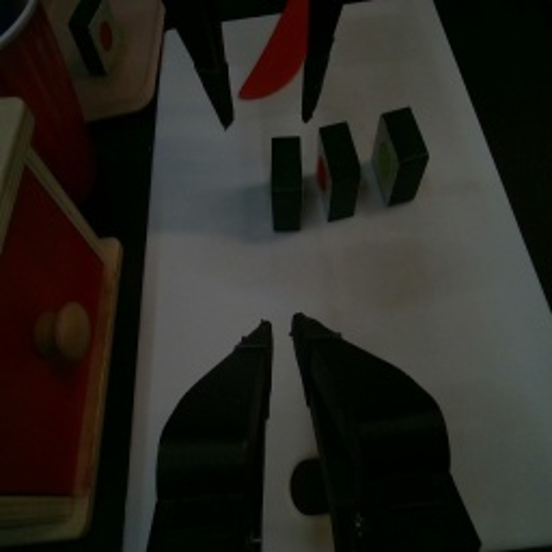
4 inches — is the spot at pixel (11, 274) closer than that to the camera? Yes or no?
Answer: no
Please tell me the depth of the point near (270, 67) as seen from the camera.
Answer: Its depth is about 11.2 inches.
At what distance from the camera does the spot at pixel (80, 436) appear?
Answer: I'd say 7.2 inches.
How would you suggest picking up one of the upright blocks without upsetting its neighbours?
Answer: Grip an end block gently by its opposite sides and lift it straight up so it doesn't knock the others over.
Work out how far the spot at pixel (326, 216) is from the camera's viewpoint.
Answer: 9.0 inches, roughly.
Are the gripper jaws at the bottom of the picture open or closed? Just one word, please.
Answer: Open
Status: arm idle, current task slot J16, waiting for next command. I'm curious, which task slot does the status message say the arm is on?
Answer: The status message says the current task slot is J16.
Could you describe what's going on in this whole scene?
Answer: A dim view looks down on a white surface where three dark green blocks stand in a row, with a flat red object with a curved edge beyond them. Black gripper jaws reach in from the bottom, and another pair of dark pointed tips comes in from the top. On the left are a red panel with a wooden knob and pale wooden edges, a red rounded object and a wooden board with another small block on it.
